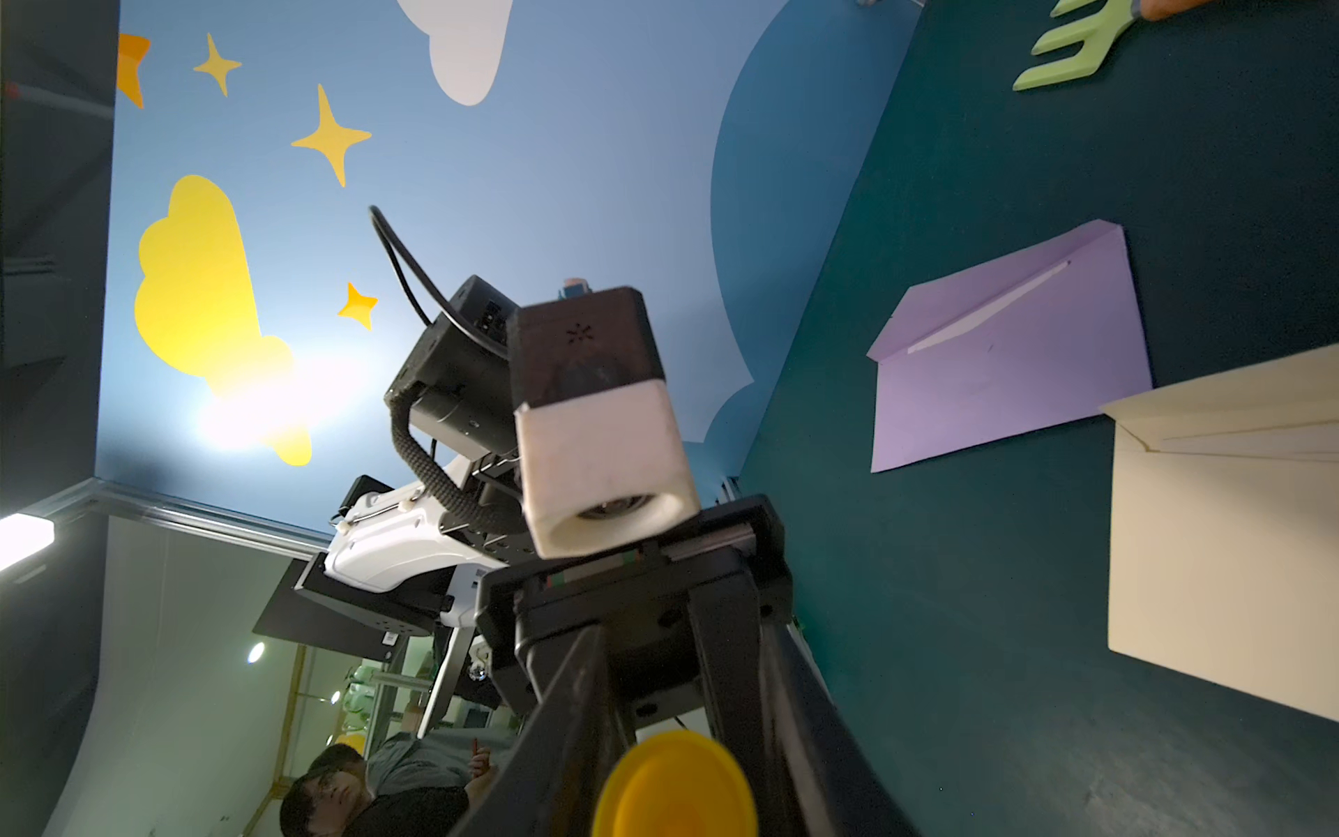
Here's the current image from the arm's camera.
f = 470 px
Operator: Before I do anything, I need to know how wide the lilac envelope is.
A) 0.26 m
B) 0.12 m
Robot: B
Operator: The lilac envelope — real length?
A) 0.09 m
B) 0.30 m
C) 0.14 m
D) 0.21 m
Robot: D
